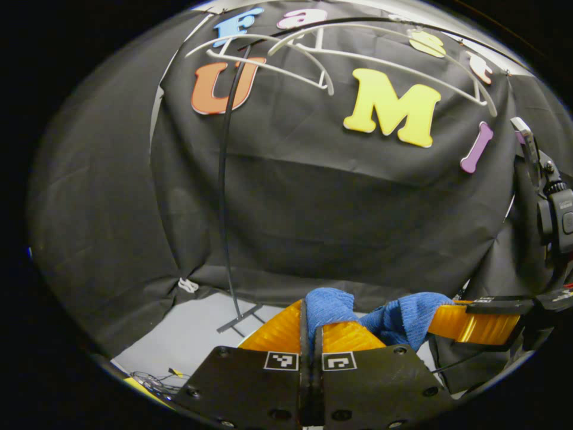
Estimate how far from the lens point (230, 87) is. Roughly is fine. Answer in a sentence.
Point (230, 87) sits 53 centimeters from the camera.
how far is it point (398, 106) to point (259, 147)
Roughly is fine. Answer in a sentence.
The real-world distance between point (398, 106) and point (259, 147) is approximately 51 centimeters.
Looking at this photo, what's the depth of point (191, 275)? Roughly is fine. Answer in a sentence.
In camera coordinates, point (191, 275) has a depth of 98 centimeters.
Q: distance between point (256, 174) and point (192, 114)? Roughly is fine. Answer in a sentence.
A straight line from point (256, 174) to point (192, 114) would be 39 centimeters long.
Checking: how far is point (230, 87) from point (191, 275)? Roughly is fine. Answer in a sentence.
The distance of point (230, 87) from point (191, 275) is about 107 centimeters.
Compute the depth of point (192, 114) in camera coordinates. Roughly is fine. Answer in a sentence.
From where the picture was taken, point (192, 114) is about 58 centimeters away.
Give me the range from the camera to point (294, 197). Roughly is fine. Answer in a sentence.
In this image, the depth of point (294, 197) is roughly 68 centimeters.
